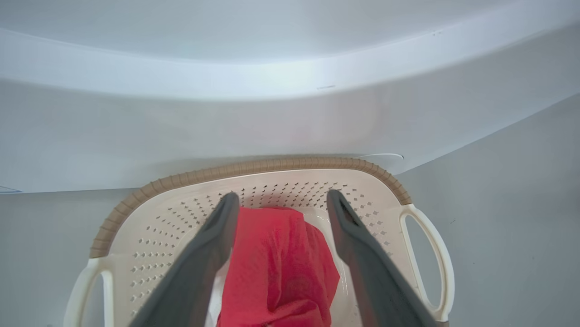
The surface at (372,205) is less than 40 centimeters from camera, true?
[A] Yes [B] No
[A]
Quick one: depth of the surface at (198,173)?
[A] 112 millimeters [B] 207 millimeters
[B]
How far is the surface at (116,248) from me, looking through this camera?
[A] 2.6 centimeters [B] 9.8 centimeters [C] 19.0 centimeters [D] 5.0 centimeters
[C]
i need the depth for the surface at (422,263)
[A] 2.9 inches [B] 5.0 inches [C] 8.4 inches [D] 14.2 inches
[D]
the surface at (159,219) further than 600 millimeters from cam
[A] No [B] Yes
[A]
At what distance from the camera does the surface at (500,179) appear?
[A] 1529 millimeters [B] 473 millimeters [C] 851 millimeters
[B]
